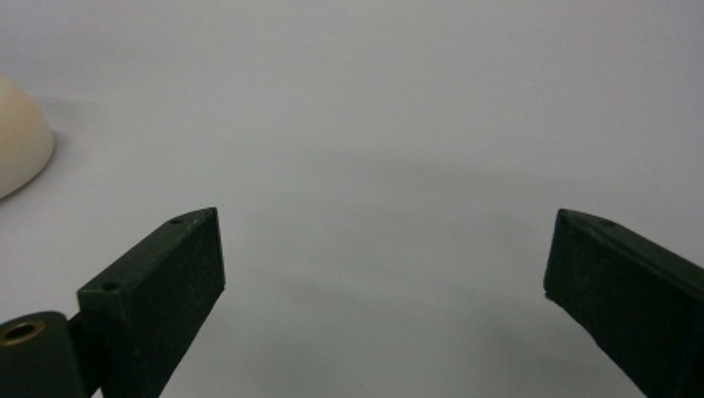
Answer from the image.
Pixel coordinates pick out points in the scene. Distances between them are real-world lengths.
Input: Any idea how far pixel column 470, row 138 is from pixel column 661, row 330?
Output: 11.1 cm
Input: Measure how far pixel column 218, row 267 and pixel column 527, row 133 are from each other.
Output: 14.1 cm
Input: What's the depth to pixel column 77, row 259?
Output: 13.3 cm
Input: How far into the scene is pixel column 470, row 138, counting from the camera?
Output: 16.1 cm
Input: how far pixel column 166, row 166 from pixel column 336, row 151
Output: 7.6 cm
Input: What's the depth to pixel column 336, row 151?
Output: 16.0 cm
